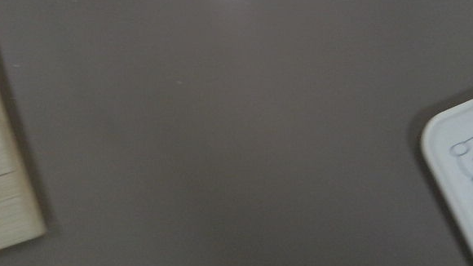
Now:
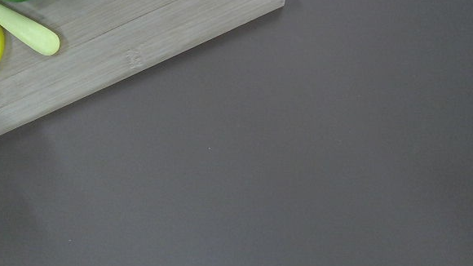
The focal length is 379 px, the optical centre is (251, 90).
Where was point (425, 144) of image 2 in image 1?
out of view
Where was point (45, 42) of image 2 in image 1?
out of view
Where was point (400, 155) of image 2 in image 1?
out of view
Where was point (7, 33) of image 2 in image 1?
out of view
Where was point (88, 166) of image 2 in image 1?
out of view
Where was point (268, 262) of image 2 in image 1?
out of view
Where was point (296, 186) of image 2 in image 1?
out of view
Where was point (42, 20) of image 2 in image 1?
out of view
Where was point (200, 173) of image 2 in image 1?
out of view
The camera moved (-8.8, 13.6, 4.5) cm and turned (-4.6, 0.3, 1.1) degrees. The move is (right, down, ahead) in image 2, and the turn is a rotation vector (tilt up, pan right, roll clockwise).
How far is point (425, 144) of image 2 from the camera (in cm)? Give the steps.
Same point in image 1: out of view, so can't triangulate
Estimated depth ≈ 34.0 cm
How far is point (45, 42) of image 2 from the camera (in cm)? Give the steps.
Same point in image 1: out of view, so can't triangulate
Estimated depth ≈ 32.1 cm
